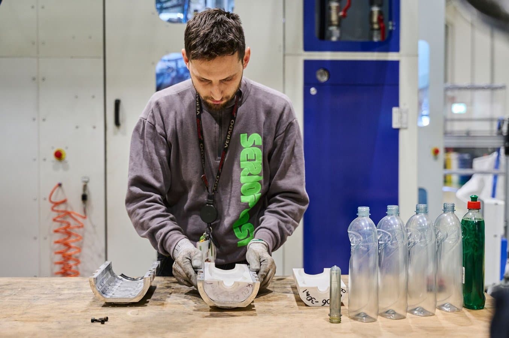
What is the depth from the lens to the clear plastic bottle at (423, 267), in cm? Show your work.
Edge pixels: (420, 204), (422, 316)
Actual size across the line of sight ≈ 30.7 cm
Apparent size = √((422 - 420)² + (316 - 204)²) = 112 px
Focal length ≈ 460 px
Depth = focal length · actual size / apparent size = 460 · 30.7 / 112 = 126.1 cm
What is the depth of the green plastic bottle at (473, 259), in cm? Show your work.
Edge pixels: (473, 195), (473, 310)
Actual size across the line of sight ≈ 32.3 cm
Apparent size = 310 - 195 = 115 px
Depth = focal length · actual size / apparent size = 460 · 32.3 / 115 = 129.2 cm
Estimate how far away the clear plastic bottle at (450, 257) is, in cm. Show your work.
Edge pixels: (447, 202), (450, 311)
Actual size across the line of sight ≈ 30.6 cm
Apparent size = √((450 - 447)² + (311 - 202)²) = 109 px
Depth = focal length · actual size / apparent size = 460 · 30.6 / 109 = 129.1 cm
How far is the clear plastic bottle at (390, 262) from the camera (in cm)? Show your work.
Edge pixels: (391, 205), (394, 319)
Actual size across the line of sight ≈ 30.9 cm
Apparent size = √((394 - 391)² + (319 - 205)²) = 114 px
Depth = focal length · actual size / apparent size = 460 · 30.9 / 114 = 124.7 cm
